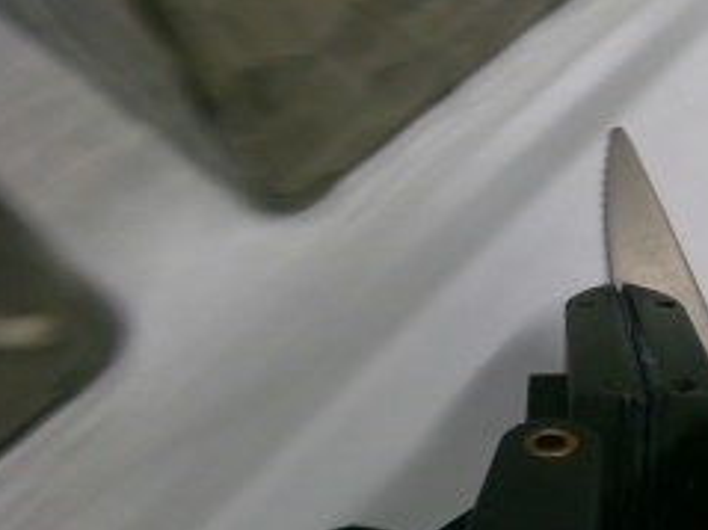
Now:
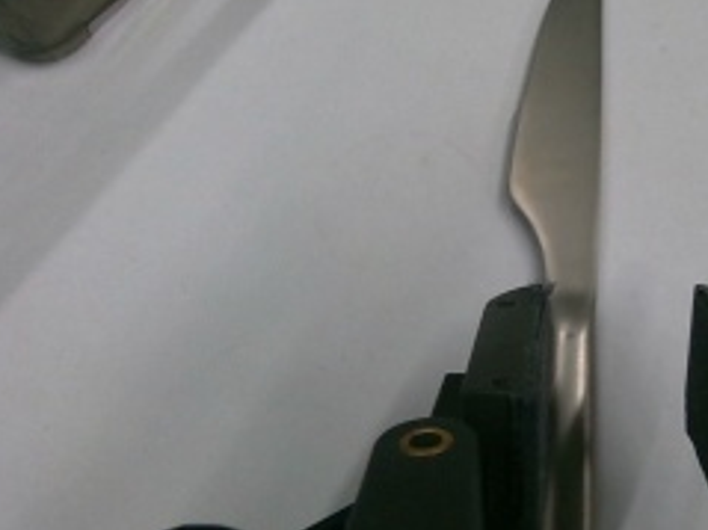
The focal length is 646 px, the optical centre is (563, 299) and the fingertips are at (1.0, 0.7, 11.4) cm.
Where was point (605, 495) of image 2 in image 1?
out of view
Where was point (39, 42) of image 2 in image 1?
[285, 189]
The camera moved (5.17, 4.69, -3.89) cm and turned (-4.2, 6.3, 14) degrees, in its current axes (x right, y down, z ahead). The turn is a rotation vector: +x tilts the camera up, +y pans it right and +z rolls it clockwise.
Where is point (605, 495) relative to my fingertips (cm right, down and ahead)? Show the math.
In image 1: out of view, so can't triangulate
Depth ~ 12.4 cm
Right of the camera = (x - centre x) * depth / focal length = (605 - 563) * 12.4 / 646 = 0.8 cm
Down from the camera = (y - centre y) * depth / focal length = (495 - 299) * 12.4 / 646 = 3.8 cm
Offset = (right, down, depth) - fingertips = (0.8, 3.8, 12.4) - (1.0, 0.7, 11.4) = (-0.2, 3.1, 1.0) cm
Is that point where the fingertips would close? no
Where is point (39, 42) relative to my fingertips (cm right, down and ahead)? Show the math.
In image 1: (285, 189)
Lens distortion: small
Without the rotation = (285, 189) rotated by (4.2, -6.3, -14) degrees = (167, 217)
Shift in y = 217 - 42 = 175 px
Pixels from centre = 217 - 299 = -82 px
Depth = (focal length * move down - pixels from centre * move ahead) / shift = (646 * 4.69 - (-82) * (-3.89)) / 175 = (3029.74 - 318.98) / 175 = 2710.76 / 175 = 15.5 cm
Right of the camera = (x - centre x) * depth / focal length = (39 - 563) * 15.5 / 646 = -12.6 cm
Down from the camera = (y - centre y) * depth / focal length = (42 - 299) * 15.5 / 646 = -6.2 cm
Offset = (right, down, depth) - fingertips = (-12.6, -6.2, 15.5) - (1.0, 0.7, 11.4) = (-13.6, -6.9, 4.1) cm
Is that point where the fingertips would close? no
